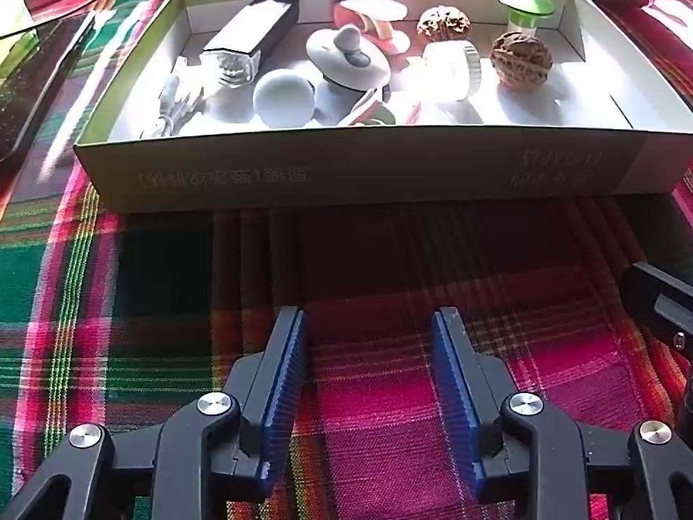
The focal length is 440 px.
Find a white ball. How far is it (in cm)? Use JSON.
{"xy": [283, 95], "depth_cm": 16.8}
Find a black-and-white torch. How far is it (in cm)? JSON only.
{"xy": [247, 41], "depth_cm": 19.1}
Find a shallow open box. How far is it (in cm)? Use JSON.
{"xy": [389, 169], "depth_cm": 14.3}
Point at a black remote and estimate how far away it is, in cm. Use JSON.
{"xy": [11, 95], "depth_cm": 19.6}
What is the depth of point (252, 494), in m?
0.063
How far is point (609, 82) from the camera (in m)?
0.209
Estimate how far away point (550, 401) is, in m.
0.113
